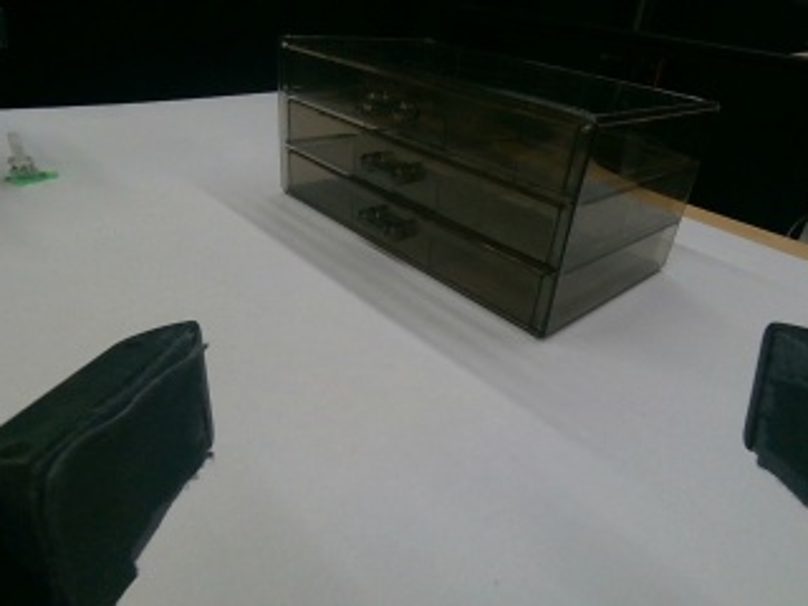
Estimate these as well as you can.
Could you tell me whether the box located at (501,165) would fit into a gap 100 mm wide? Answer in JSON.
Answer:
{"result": false}
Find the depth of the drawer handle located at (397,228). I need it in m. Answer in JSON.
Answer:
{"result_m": 0.315}
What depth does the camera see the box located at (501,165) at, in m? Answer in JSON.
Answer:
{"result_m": 0.252}
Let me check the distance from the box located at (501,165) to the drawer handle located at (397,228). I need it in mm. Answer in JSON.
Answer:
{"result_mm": 84}
